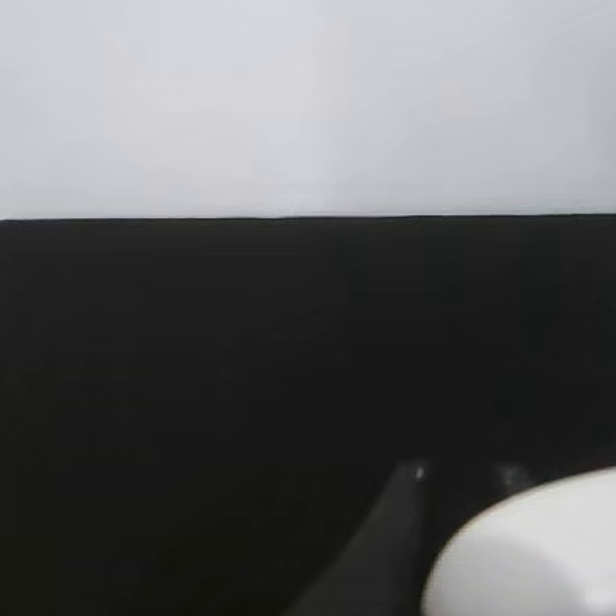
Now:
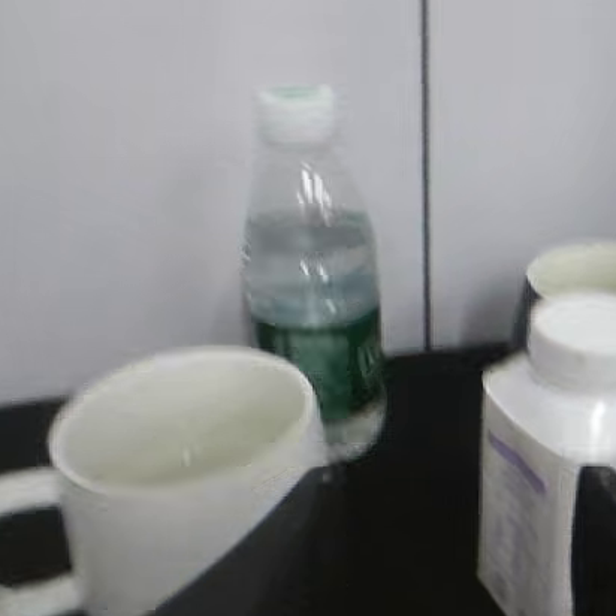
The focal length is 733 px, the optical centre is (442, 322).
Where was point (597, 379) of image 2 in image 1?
out of view
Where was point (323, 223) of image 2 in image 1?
out of view
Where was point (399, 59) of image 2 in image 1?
out of view
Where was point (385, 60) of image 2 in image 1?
out of view
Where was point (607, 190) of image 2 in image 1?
out of view
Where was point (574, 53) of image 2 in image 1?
out of view
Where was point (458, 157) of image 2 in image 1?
out of view
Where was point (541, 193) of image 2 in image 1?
out of view
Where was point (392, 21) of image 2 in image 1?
out of view
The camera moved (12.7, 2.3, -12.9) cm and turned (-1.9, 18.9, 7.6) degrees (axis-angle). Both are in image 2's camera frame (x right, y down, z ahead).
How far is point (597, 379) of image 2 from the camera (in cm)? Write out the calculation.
Match in image 1: out of view, so can't triangulate
Estimated depth ~ 26.0 cm
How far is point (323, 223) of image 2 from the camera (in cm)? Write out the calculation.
Match in image 1: out of view, so can't triangulate
Estimated depth ~ 37.7 cm
